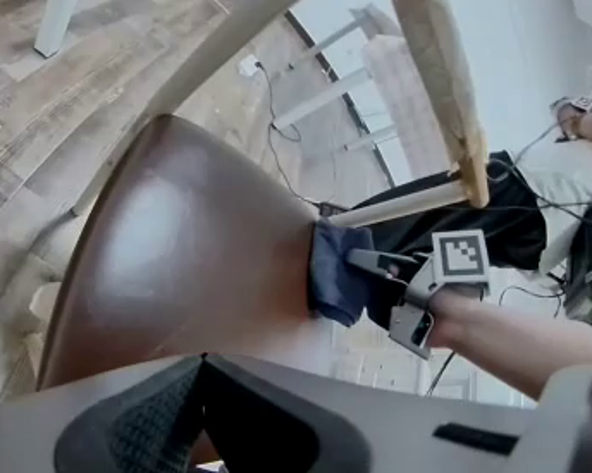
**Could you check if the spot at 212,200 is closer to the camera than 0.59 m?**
Yes

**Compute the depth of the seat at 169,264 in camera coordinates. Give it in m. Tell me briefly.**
Approximately 0.20 m.

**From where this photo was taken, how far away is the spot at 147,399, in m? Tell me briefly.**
0.06 m from the camera.

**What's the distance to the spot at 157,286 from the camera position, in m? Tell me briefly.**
Somewhere near 0.18 m.

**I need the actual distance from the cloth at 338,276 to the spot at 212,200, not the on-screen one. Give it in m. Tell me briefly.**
Somewhere around 0.23 m.

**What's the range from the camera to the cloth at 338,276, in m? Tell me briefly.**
The cloth at 338,276 sits about 0.40 m away.

